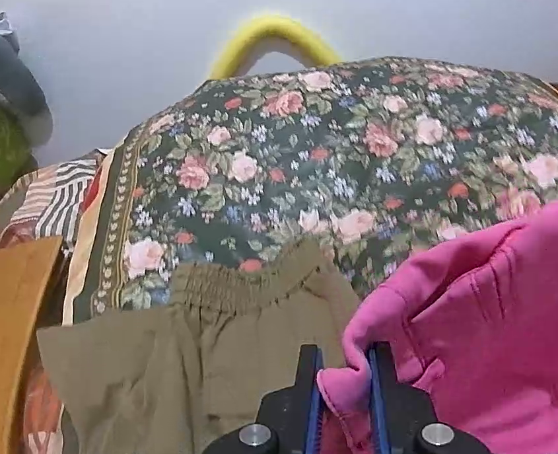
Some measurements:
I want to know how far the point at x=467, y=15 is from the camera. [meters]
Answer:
1.186m
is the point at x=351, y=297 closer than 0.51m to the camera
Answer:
Yes
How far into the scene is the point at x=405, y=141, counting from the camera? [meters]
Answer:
0.535m
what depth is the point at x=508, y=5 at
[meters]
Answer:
1.144m
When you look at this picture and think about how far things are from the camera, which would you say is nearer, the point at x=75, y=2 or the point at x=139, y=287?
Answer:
The point at x=139, y=287
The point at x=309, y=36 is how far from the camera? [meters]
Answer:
1.231m
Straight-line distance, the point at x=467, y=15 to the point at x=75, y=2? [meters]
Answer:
1.347m
